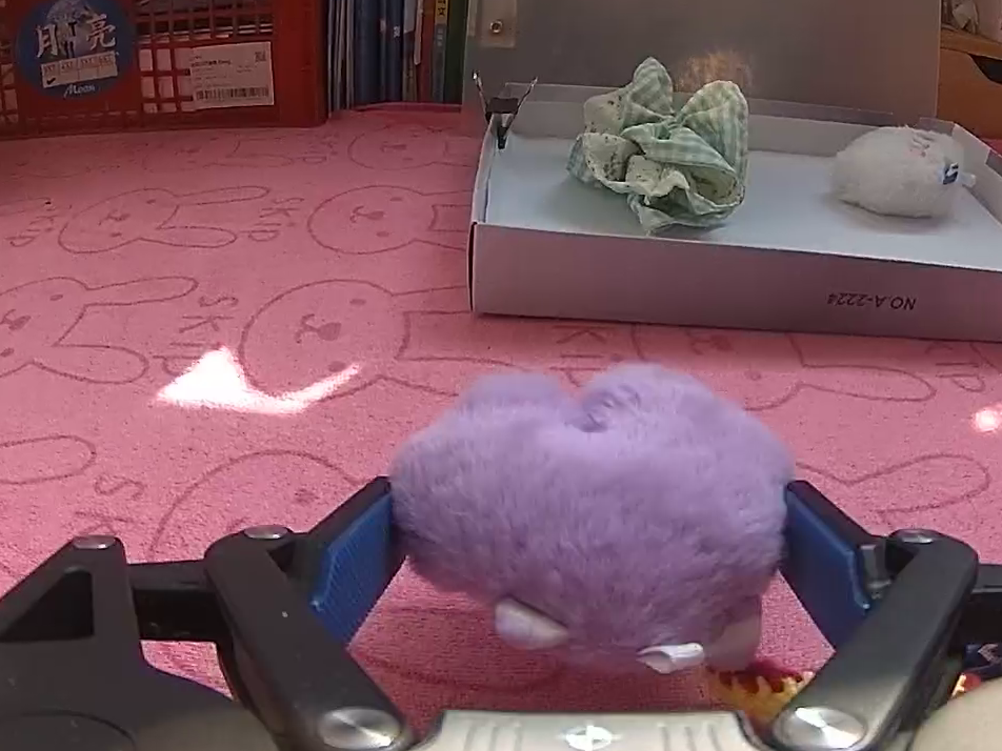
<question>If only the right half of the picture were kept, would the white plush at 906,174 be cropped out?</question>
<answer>no</answer>
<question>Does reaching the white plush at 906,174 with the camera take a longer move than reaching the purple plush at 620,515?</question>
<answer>yes</answer>
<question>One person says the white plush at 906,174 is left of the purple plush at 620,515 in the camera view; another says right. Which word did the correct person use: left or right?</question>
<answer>right</answer>
